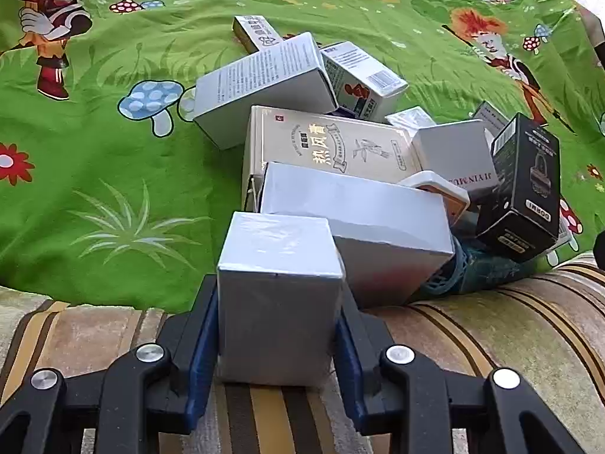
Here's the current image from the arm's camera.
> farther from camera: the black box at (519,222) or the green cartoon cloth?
green cartoon cloth
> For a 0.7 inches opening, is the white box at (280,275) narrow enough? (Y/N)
N
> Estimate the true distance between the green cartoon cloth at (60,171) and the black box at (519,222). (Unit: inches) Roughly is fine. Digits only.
10
